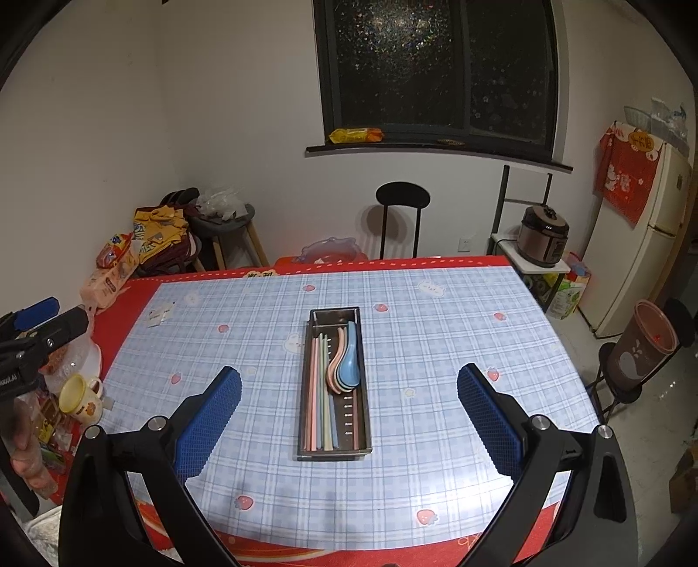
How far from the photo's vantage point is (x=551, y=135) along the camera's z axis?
3.622 ft

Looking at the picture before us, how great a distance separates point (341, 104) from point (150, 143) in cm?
98.7

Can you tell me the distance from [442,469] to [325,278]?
50.1 centimetres

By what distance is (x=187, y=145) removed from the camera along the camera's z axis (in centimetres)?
108.1

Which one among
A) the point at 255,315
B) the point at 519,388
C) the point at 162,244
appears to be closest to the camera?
the point at 519,388

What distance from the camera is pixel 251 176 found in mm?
1228

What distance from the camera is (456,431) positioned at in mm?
351

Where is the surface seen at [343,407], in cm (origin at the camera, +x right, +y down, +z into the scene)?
(-0.7, 18.9, 40.4)

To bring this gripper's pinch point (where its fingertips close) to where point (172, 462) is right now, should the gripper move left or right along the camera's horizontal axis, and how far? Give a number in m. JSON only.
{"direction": "left", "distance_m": 0.051}

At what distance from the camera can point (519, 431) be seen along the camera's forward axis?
6.1cm

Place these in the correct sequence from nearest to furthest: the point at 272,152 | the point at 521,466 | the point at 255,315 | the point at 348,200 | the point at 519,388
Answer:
the point at 521,466 < the point at 519,388 < the point at 255,315 < the point at 272,152 < the point at 348,200

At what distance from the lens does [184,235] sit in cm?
92.5

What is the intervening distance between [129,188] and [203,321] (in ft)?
2.805

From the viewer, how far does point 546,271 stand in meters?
1.127

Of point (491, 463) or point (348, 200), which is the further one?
point (348, 200)

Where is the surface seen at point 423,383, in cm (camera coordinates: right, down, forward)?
(13.0, 15.9, 42.7)

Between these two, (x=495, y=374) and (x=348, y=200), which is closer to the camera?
(x=495, y=374)

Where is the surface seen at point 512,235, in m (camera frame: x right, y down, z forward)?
(1.020, -0.336, 1.406)

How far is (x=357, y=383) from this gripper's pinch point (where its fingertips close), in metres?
0.305

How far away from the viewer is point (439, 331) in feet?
1.683

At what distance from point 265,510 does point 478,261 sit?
2.458 ft

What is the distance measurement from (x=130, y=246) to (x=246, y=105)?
2.725 ft

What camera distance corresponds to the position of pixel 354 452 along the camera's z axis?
1.013 feet

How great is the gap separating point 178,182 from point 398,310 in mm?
1389

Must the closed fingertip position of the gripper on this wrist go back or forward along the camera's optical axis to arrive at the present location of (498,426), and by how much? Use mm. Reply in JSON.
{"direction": "back", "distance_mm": 60}

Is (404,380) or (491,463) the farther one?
(404,380)

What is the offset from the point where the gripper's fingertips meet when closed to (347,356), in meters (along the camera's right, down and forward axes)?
(-0.001, 0.078, 0.321)
